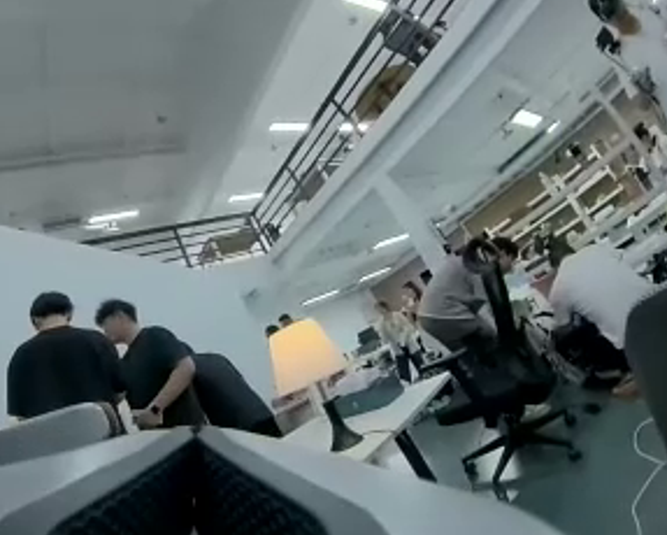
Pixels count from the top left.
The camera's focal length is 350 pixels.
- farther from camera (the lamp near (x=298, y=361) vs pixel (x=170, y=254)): Pixel (x=170, y=254)
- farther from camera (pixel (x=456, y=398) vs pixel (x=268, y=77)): Pixel (x=268, y=77)
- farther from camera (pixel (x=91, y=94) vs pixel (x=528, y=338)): Pixel (x=91, y=94)
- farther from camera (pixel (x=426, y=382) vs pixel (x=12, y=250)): Pixel (x=12, y=250)
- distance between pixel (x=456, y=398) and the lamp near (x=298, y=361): 132 cm
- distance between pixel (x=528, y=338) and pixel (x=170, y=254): 460 cm
